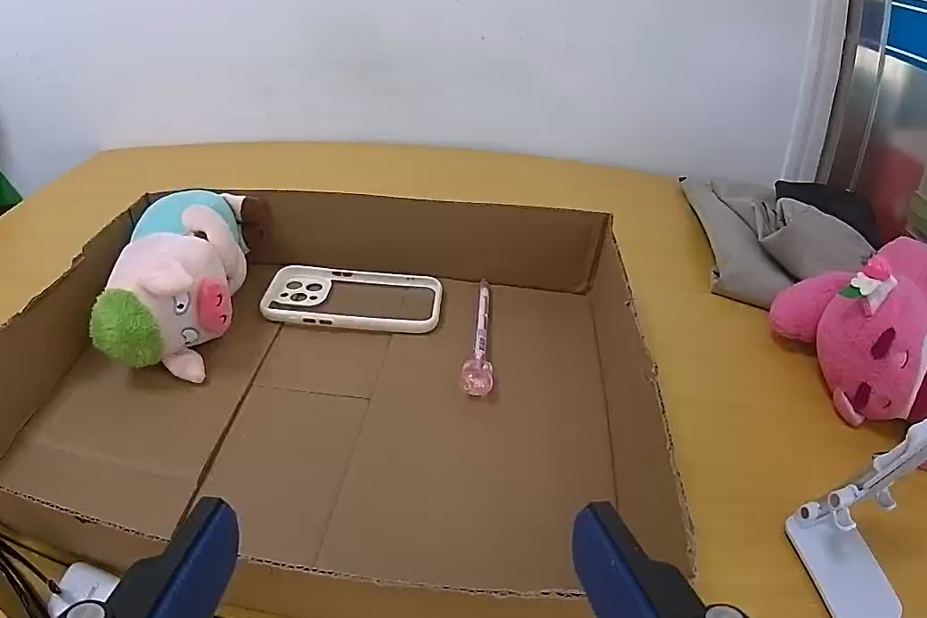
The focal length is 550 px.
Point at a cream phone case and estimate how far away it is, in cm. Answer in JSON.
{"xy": [352, 299], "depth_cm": 46.6}
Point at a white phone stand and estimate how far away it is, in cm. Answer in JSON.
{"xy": [855, 542], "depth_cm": 25.9}
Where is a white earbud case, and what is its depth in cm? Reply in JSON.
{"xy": [85, 587], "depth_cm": 23.7}
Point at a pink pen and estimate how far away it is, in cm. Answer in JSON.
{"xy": [478, 342], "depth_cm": 40.8}
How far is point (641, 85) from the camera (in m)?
0.73
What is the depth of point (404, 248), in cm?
48.3
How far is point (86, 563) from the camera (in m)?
0.26
